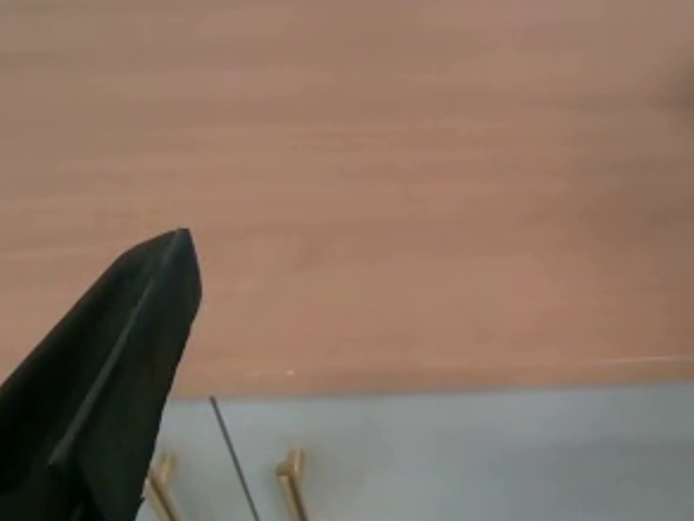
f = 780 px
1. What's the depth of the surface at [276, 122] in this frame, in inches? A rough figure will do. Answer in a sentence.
Relative to the camera, the surface at [276, 122] sits at a depth of 23 inches.
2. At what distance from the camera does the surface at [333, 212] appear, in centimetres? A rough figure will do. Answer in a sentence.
The camera is separated from the surface at [333, 212] by 50 centimetres.
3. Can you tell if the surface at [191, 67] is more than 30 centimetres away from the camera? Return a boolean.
true
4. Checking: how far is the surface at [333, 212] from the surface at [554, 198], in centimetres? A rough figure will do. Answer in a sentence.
The surface at [554, 198] lies at a distance from the surface at [333, 212] of about 14 centimetres.
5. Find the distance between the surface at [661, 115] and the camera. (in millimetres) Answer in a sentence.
The distance from the camera to the surface at [661, 115] is 551 millimetres.
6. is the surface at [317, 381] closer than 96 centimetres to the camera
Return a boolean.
true
